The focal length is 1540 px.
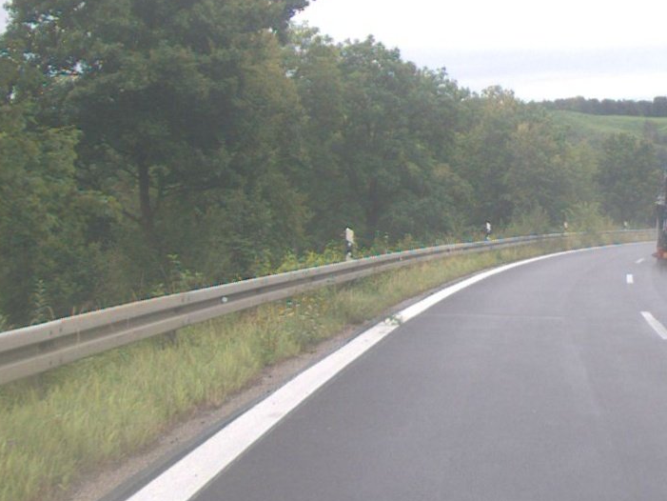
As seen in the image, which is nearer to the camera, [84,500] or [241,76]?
[84,500]

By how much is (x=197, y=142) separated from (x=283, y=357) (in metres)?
15.2

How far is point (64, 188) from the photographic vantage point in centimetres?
1905

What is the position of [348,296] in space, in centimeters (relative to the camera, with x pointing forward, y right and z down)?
(2179, 22, 62)

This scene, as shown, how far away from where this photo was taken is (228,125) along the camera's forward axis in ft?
98.5

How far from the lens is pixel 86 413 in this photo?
9.87 meters

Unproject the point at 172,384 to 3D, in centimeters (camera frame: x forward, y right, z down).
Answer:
(1204, -121, 97)

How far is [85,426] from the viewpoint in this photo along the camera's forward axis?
30.8 ft

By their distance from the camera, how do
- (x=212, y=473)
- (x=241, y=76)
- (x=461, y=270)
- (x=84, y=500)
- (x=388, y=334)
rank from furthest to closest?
(x=461, y=270), (x=241, y=76), (x=388, y=334), (x=212, y=473), (x=84, y=500)

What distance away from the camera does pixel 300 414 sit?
474 inches

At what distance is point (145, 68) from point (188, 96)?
93 centimetres

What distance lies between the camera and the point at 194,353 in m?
14.4

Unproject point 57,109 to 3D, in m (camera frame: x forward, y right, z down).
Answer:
(29.18, -5.03, -2.49)

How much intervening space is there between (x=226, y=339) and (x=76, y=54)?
45.4 ft

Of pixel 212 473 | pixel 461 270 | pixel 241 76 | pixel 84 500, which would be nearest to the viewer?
pixel 84 500

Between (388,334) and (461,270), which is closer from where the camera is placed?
(388,334)

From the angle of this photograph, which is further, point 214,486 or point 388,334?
point 388,334

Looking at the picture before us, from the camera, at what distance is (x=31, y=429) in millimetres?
9023

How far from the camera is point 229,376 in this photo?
43.7ft

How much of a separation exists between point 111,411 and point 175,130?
20.7m

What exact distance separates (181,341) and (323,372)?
4.91 ft

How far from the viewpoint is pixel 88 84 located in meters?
29.7

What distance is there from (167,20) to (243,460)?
20.7 meters
